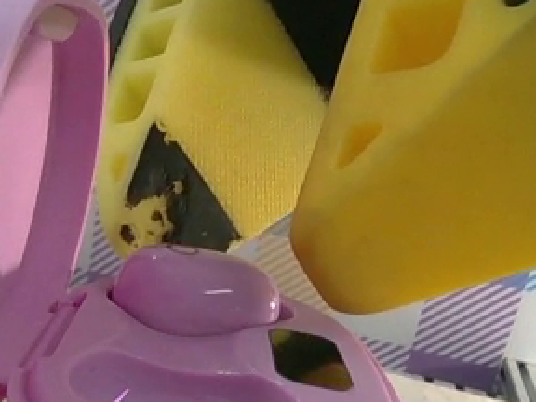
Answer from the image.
The length of the seated earbud is what, in centimetres? Digits only.
2.0

